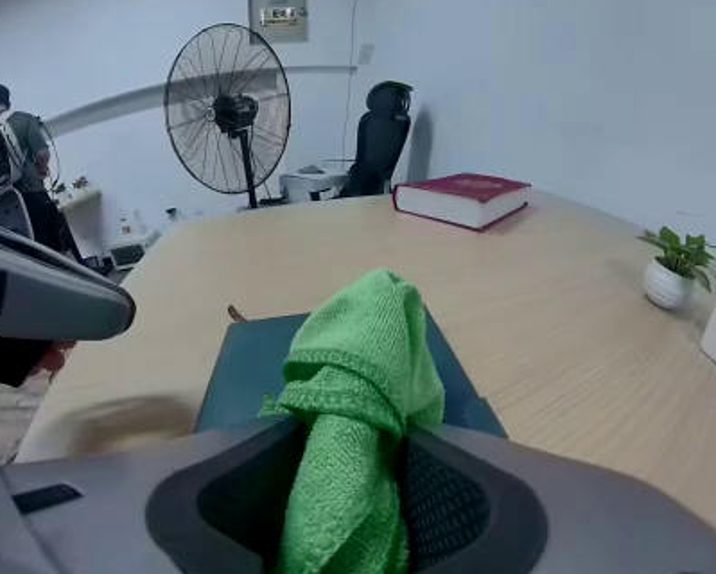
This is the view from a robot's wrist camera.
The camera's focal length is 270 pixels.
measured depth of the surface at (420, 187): 0.445 metres
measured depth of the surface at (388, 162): 1.415 metres
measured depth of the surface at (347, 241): 0.365 metres
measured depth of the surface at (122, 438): 0.118 metres
